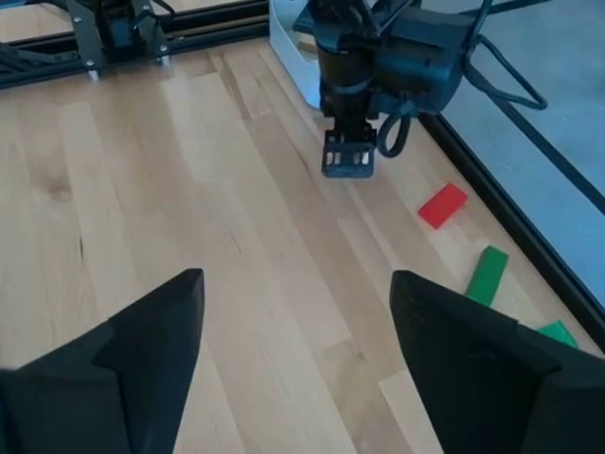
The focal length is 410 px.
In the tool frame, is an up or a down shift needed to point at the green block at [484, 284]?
down
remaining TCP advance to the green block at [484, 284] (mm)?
301 mm
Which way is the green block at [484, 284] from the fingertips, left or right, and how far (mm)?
right 242 mm
